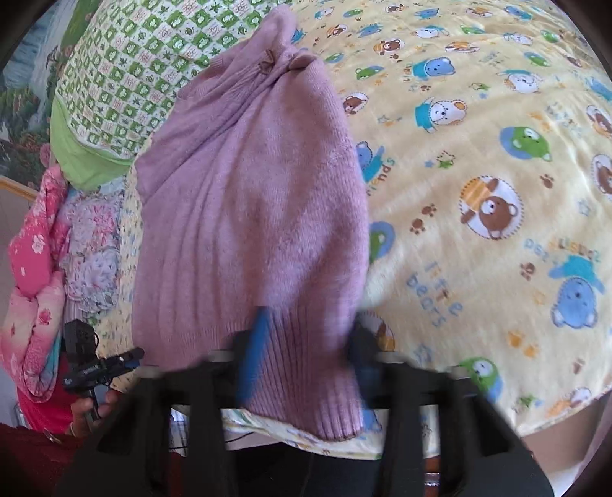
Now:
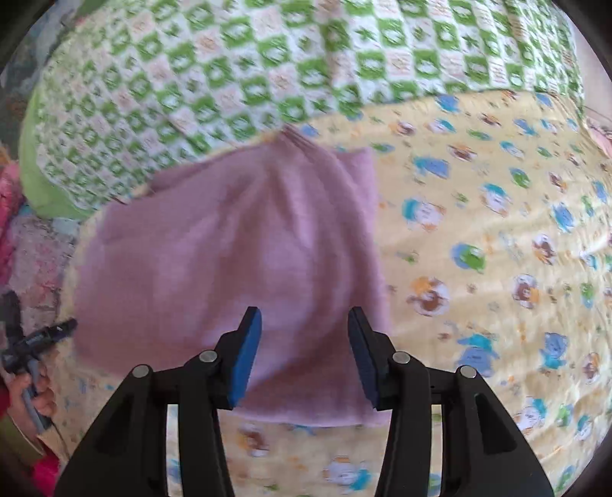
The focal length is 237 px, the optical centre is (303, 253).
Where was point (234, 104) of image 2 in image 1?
[218, 31]
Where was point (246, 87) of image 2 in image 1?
[221, 19]
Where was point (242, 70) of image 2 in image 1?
[215, 12]
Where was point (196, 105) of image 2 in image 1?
[194, 40]
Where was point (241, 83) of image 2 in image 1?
[217, 18]
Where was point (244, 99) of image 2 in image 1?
[223, 25]
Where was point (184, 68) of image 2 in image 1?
[179, 24]
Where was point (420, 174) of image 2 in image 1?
[323, 5]
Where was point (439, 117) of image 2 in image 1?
out of view
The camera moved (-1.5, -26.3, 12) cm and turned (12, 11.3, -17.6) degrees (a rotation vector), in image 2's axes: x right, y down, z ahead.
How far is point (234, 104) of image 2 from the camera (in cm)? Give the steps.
In image 1: (218, 31)
Lens distortion: too large to triangulate
Depth by eye ≈ 27.5 cm
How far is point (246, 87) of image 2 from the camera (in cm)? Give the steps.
In image 1: (221, 19)
Lens distortion: too large to triangulate
Depth by eye ≈ 25.4 cm
